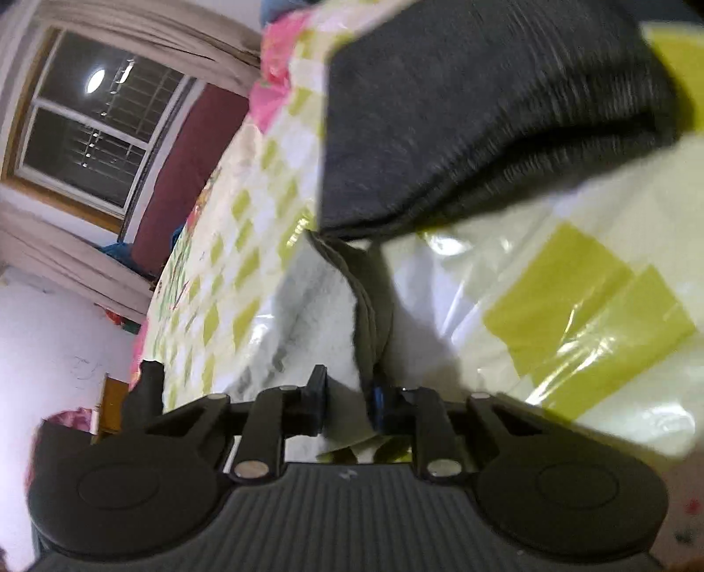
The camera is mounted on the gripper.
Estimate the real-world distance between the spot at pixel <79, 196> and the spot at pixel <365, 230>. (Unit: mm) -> 2942
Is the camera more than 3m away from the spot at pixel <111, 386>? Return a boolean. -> False
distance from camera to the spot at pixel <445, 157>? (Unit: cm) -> 12.1
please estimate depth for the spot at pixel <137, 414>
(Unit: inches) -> 24.1
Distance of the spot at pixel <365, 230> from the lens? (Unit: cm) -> 16.8
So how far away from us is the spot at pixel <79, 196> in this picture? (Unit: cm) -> 191.7
